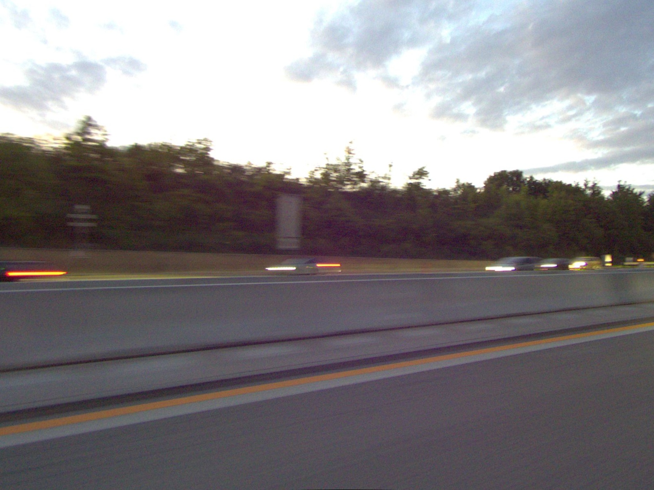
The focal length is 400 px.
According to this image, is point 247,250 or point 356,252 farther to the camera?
point 356,252

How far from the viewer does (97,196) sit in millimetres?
35801

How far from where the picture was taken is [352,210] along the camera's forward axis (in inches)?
1611

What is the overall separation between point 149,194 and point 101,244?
6.17 metres

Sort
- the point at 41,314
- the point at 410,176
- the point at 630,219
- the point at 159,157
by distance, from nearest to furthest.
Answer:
the point at 41,314 < the point at 159,157 < the point at 410,176 < the point at 630,219

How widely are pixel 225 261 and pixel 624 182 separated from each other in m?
71.0

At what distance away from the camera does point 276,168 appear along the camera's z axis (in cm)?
4636

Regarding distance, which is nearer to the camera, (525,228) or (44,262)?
(44,262)

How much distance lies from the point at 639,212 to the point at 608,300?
72.6m

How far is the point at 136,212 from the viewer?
114 ft

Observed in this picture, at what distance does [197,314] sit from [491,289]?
5829mm

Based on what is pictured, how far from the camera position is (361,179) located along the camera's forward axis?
188 ft

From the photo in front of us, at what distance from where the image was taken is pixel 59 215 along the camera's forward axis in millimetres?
30818

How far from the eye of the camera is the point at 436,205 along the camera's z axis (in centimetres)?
5577

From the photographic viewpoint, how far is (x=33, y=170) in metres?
31.4

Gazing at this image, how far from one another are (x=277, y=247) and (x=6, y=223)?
19.3m

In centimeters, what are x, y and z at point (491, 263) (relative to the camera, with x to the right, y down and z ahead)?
(1887, 212, 4523)

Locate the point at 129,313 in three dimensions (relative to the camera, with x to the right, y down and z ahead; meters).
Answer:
(-2.47, 0.83, 5.19)

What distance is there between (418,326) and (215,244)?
2992 cm

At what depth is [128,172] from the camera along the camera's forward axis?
3590cm

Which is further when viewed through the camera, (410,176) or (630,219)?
(630,219)

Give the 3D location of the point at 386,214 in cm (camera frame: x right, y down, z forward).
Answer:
(736, -359, 4899)

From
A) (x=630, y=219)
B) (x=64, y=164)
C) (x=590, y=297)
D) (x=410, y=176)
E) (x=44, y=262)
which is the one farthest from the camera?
(x=630, y=219)
